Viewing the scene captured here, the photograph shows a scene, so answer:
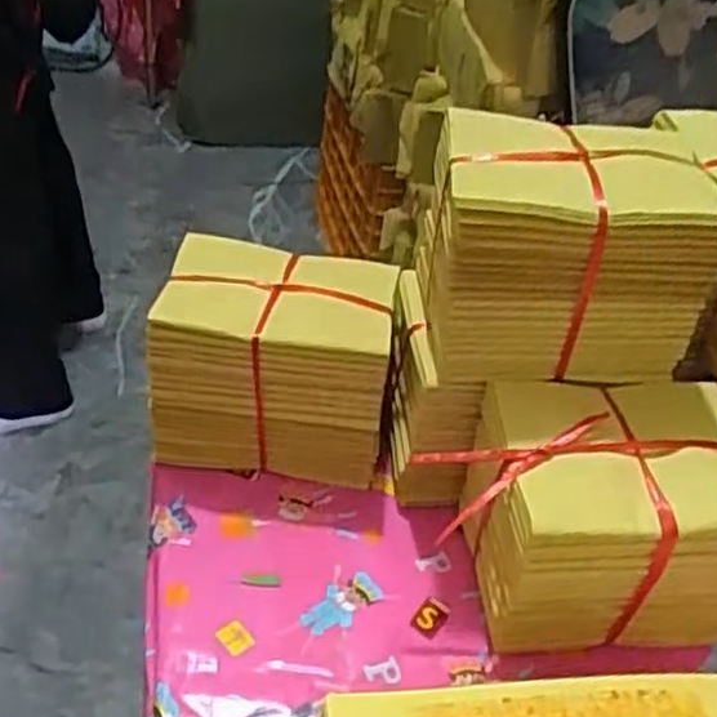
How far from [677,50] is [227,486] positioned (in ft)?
2.94

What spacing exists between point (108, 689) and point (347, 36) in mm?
1516

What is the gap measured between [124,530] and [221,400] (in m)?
0.99

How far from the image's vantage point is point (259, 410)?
0.62 m

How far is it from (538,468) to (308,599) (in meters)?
0.18

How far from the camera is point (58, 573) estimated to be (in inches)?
57.63

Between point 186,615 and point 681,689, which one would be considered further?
point 186,615

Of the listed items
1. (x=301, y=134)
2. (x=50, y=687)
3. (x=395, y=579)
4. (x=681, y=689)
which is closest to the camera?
(x=681, y=689)

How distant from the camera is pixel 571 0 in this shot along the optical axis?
119.5 centimetres

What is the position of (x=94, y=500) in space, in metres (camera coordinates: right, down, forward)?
(-0.470, 0.254, 1.581)

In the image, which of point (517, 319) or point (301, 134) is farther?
point (301, 134)

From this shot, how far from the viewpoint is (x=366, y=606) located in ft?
1.90

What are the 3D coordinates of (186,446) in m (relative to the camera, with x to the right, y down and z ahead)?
(-0.125, 0.064, 0.641)

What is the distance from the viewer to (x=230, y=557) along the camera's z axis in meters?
0.60

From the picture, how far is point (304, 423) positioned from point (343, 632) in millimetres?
144

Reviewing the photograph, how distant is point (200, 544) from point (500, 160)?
0.32 metres

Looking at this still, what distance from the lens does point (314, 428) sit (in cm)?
62.3

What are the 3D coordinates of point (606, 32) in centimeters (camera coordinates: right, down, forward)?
(34.5, -45.3, 120.8)

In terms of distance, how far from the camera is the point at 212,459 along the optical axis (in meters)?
0.65

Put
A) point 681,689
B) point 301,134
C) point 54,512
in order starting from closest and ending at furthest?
point 681,689, point 54,512, point 301,134

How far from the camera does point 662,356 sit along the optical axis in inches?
21.91

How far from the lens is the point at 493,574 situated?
0.55 metres

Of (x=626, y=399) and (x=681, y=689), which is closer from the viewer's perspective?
(x=681, y=689)
